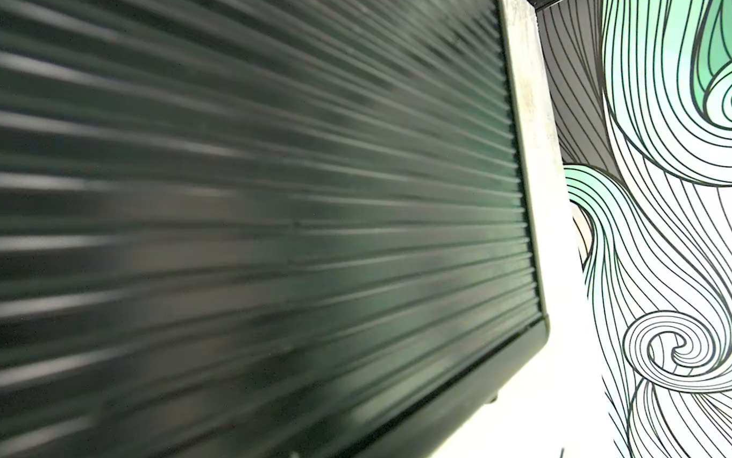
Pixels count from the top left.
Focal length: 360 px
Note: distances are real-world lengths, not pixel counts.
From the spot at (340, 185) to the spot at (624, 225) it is 24.3 inches.
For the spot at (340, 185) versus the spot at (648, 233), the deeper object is the spot at (648, 233).
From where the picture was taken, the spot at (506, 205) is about 5.2 inches away.
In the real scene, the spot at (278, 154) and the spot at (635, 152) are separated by 24.4 inches, point to point.
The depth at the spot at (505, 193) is 5.2 inches.
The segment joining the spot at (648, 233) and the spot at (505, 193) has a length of 21.3 inches.
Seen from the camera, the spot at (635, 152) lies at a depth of 21.4 inches.
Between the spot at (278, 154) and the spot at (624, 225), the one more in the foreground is the spot at (278, 154).
